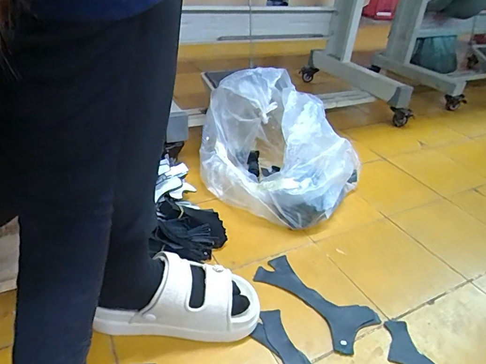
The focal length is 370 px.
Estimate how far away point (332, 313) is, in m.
0.614
